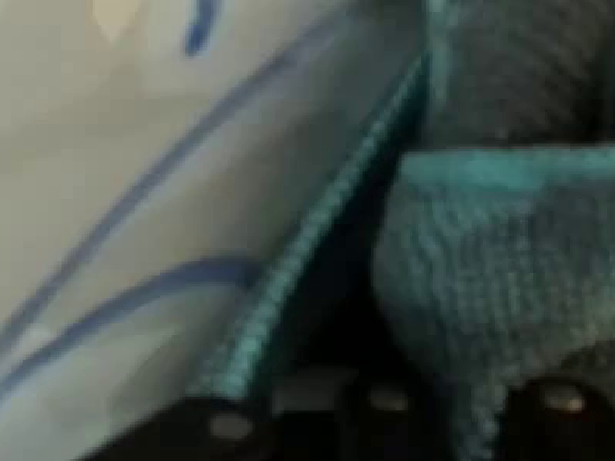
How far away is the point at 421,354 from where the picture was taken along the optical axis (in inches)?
5.54

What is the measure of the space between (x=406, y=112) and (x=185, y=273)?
0.113ft

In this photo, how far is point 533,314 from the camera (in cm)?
13.4

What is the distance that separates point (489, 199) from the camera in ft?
0.42

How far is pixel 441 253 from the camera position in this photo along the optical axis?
13.3 centimetres

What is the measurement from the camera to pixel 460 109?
0.432 feet

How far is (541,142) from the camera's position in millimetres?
133

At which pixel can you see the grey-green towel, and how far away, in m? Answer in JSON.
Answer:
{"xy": [584, 83], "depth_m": 0.132}

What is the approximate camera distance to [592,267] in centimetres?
13.1

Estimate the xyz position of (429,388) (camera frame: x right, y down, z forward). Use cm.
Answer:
(1.5, 1.9, 14.0)

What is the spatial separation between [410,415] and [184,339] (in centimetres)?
3.8

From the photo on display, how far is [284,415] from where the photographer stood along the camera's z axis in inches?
5.30

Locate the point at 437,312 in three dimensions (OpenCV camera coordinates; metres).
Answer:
(0.015, 0.010, 0.136)
